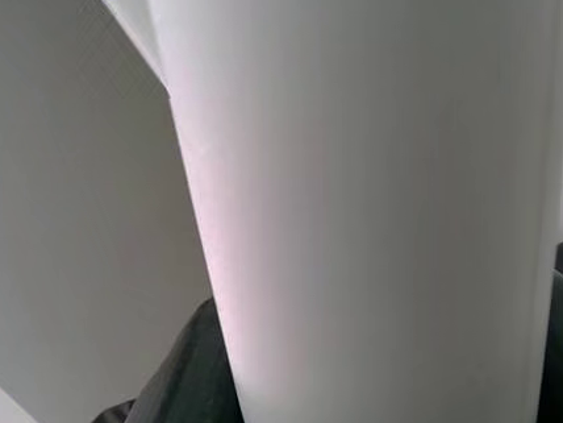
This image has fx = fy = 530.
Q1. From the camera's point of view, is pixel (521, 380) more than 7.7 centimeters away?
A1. No.

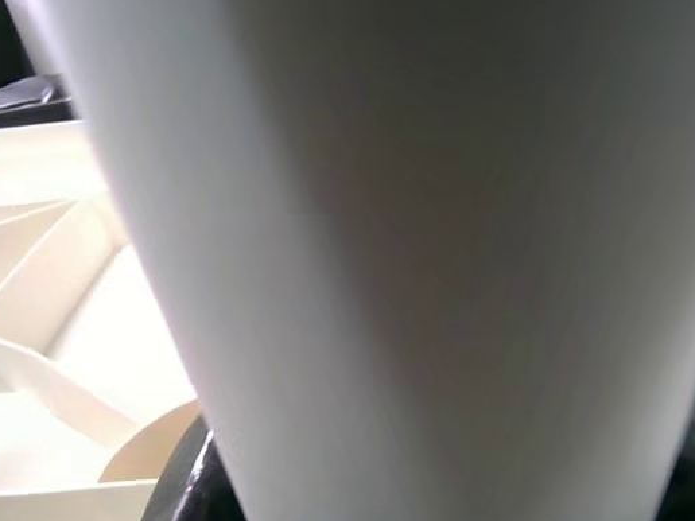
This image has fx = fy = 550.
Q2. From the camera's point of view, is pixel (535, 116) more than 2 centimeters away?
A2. Yes.

